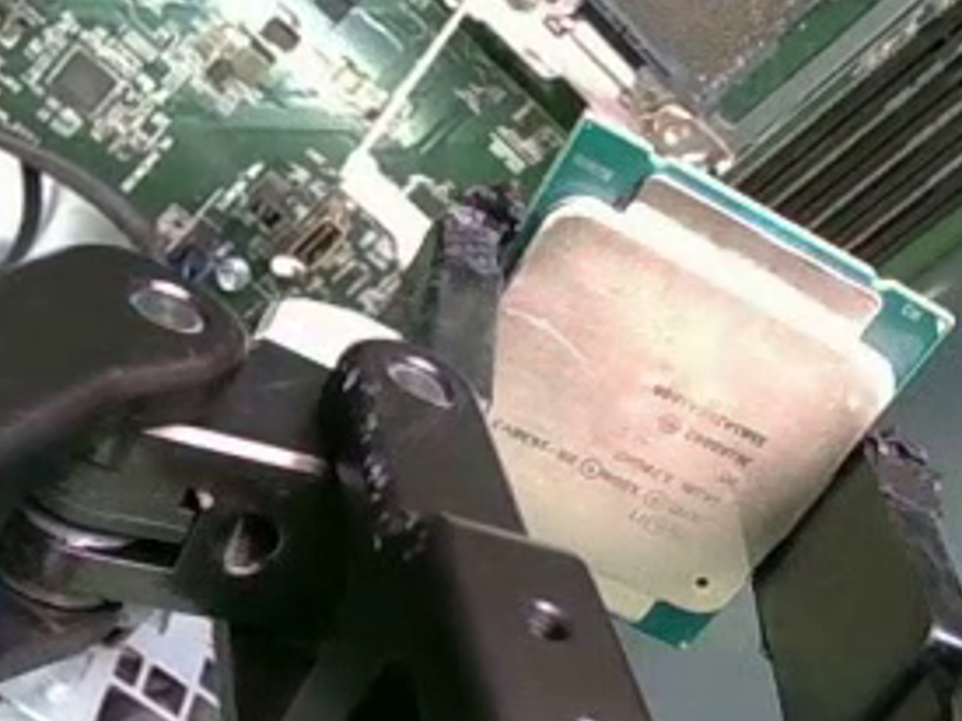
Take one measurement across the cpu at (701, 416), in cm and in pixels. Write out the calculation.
True span ≈ 4.1 cm
Edge pixels: (497, 301), (823, 485)
Apparent span = √((823 - 497)² + (485 - 301)²) = 374 px
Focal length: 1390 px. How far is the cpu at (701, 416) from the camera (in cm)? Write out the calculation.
Distance = focal length · true span / apparent span = 1390 · 4.1 / 374 = 15.2 cm
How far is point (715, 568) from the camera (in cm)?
15.7
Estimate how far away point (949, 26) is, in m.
0.288
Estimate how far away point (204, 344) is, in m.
0.106
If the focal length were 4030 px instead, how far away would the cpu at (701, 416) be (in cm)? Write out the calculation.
Distance = focal length · true span / apparent span = 4030 · 4.1 / 374 = 44.2 cm
